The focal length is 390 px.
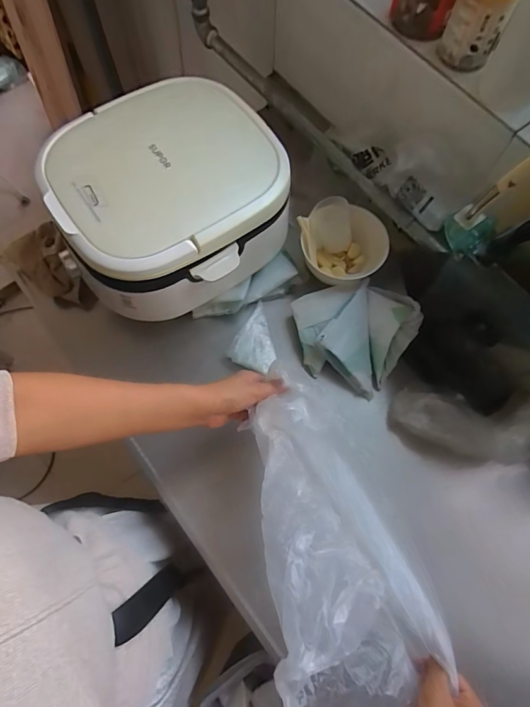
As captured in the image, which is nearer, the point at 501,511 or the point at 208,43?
the point at 501,511

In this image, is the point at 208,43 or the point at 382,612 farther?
the point at 208,43

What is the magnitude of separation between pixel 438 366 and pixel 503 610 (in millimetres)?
369

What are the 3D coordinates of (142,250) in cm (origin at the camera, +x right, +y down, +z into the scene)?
(-15.2, -12.1, 50.0)

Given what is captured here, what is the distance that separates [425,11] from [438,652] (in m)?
0.727

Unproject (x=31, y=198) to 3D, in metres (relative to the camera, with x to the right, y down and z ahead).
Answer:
(-1.011, -0.643, 1.762)

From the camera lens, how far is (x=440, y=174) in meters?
0.577

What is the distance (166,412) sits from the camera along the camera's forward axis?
0.426 metres

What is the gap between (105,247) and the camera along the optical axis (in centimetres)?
50.1

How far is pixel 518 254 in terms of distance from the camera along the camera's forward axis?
1.486 ft

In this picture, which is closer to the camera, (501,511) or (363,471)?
(363,471)

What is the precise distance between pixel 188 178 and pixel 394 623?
57.9 cm

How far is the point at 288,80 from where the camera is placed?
2.583 ft

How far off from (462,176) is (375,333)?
0.236 m

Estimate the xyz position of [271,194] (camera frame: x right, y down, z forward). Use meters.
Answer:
(0.007, -0.202, 0.547)

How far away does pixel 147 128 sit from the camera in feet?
1.880

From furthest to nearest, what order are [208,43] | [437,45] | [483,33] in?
[208,43], [437,45], [483,33]

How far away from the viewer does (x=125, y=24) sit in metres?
1.082

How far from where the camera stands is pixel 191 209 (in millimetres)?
522

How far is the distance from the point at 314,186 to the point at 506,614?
2.427 feet

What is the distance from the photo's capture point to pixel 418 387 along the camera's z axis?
0.600 meters

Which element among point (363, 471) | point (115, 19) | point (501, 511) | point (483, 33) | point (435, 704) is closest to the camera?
point (435, 704)

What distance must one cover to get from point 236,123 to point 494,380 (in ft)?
1.737
